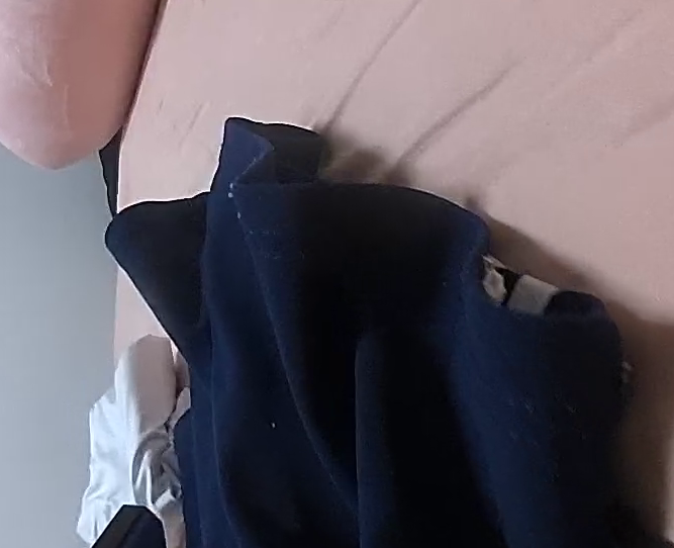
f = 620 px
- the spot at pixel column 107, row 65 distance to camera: 98 cm
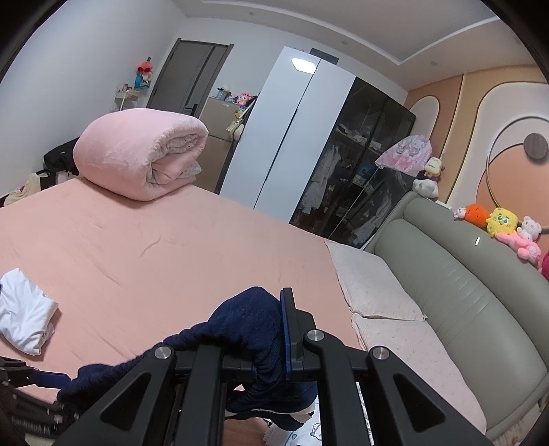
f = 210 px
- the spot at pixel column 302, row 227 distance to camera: 221 cm
